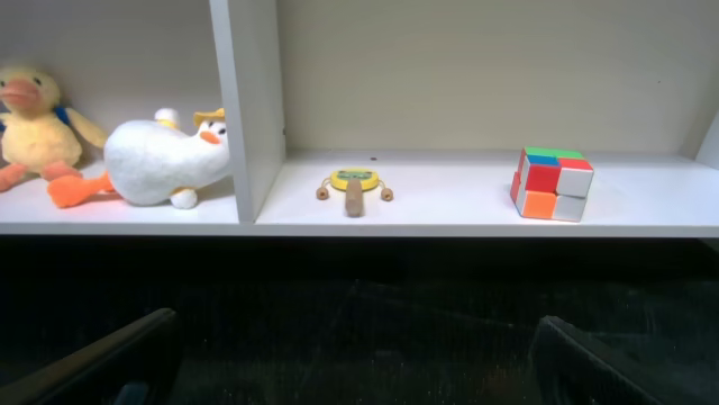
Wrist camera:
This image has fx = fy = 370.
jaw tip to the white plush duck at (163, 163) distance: 10.8 inches
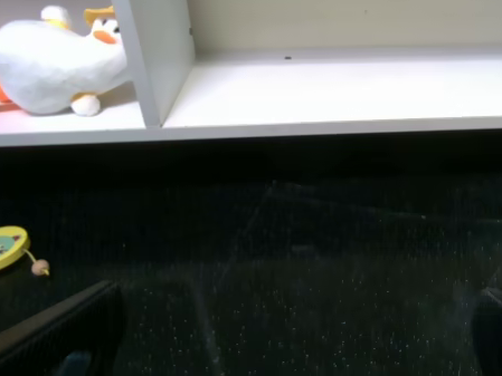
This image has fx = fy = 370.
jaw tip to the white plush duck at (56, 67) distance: 11.5 inches
